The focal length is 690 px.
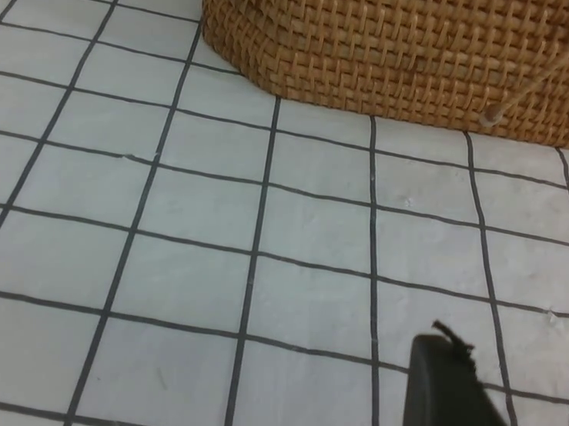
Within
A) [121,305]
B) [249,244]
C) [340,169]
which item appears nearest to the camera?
[121,305]

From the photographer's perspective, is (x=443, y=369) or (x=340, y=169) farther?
(x=340, y=169)

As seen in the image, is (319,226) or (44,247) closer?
(44,247)

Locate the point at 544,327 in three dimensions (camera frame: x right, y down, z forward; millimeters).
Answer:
(100, 44, 276)

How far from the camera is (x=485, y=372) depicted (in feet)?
0.835

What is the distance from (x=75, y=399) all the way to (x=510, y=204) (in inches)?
8.23

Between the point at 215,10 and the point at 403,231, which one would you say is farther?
the point at 215,10

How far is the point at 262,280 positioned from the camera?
0.262 metres

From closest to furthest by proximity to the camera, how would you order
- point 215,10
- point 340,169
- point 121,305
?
point 121,305 < point 340,169 < point 215,10

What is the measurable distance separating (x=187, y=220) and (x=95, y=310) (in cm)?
5.5

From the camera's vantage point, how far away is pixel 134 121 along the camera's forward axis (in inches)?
12.26

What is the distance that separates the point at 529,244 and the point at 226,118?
14.6cm

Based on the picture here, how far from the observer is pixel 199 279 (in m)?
0.257

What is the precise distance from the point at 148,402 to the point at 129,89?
163mm

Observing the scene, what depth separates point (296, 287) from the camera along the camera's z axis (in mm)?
263

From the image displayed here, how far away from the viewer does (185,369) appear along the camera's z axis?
23.0 cm

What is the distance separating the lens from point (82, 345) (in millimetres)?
229

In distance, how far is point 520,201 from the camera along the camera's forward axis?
0.327m

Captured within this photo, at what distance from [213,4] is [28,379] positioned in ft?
0.691

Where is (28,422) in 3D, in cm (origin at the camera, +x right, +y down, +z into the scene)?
(-7.7, 6.3, 20.7)

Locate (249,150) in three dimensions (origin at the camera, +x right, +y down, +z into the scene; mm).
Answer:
(-16, -28, 312)

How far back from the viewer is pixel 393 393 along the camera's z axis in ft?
0.787

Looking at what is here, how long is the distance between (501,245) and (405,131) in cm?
7.7
